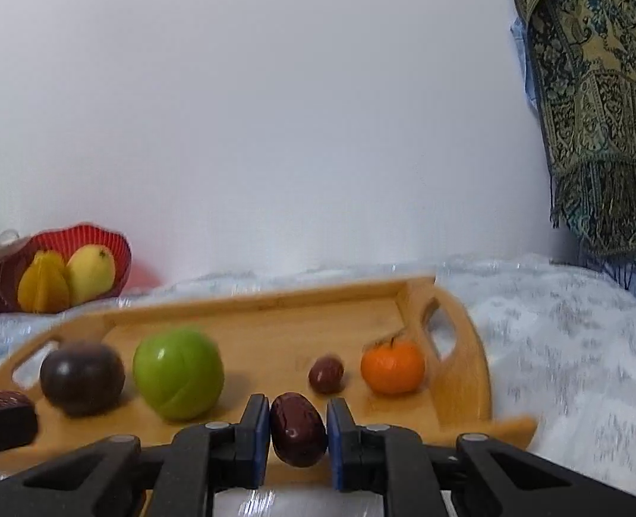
deeper of the wooden tray at pixel (243, 311) and the green apple at pixel (178, 373) ... wooden tray
camera range to the dark purple round fruit at pixel (82, 378) (centimetres) ... 26
the tangerine at pixel (392, 368) depth (from camera) (centimetres) ... 26
